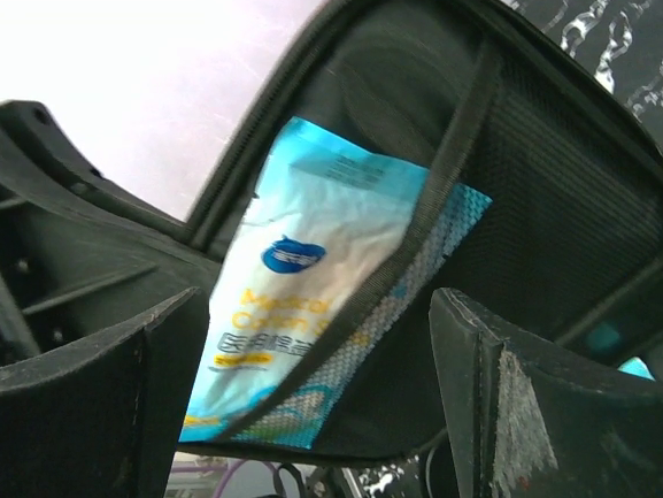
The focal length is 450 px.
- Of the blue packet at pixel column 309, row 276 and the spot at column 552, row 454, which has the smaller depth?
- the spot at column 552, row 454
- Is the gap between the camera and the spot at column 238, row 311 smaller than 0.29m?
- yes
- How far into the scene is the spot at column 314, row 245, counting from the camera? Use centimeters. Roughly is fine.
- approximately 17cm
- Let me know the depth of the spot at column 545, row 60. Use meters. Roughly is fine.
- approximately 0.16m
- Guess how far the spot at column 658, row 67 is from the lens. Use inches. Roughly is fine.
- approximately 14in
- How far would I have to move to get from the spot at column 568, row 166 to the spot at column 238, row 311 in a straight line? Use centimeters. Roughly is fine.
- approximately 15cm
